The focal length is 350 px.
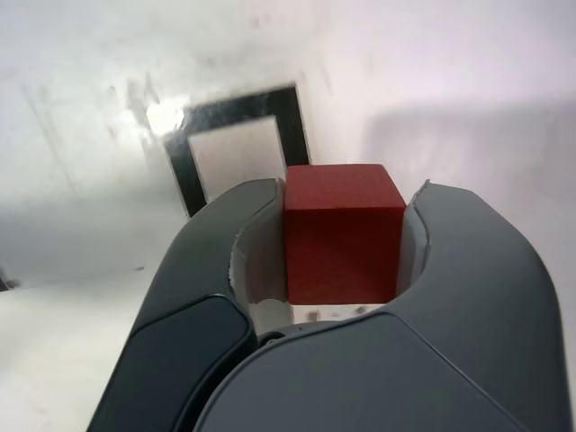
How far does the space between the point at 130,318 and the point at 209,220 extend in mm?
247

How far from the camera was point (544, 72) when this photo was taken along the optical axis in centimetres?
22.3

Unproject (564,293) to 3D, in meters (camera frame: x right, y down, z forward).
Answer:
(0.228, 0.063, 0.284)

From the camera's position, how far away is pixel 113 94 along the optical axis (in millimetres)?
232

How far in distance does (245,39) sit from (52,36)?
0.12 meters

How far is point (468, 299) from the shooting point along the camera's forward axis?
0.07m

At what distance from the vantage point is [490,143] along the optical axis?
0.788 ft

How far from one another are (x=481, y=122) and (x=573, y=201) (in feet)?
0.32

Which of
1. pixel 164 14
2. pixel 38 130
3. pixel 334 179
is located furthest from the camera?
pixel 38 130

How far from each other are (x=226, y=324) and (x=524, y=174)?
260 millimetres

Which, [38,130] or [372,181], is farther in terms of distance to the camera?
[38,130]

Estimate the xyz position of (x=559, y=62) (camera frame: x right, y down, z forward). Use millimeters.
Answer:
(174, -98, 221)

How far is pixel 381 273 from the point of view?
0.11 meters

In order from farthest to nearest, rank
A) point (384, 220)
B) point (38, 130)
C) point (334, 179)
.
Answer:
1. point (38, 130)
2. point (334, 179)
3. point (384, 220)

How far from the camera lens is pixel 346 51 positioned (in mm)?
220

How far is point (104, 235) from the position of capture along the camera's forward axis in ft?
0.89

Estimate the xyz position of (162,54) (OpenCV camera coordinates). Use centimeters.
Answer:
(-7.9, -10.4, 22.3)

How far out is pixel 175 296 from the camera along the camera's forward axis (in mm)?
76

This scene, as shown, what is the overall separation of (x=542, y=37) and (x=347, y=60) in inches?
4.74

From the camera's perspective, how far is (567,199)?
254 millimetres

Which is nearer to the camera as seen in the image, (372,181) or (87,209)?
(372,181)

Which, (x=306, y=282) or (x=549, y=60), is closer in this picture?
(x=306, y=282)

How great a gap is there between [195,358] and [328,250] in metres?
0.06
